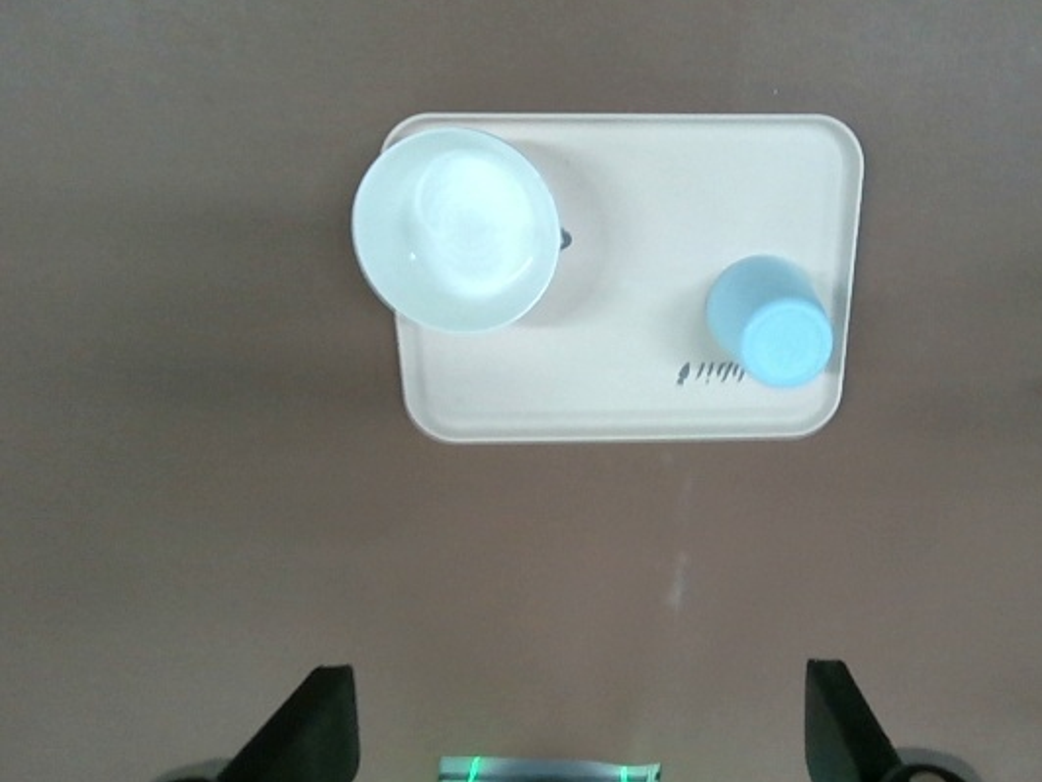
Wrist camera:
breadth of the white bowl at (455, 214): 4.7 in
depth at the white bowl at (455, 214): 18.5 in
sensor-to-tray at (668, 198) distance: 19.4 in
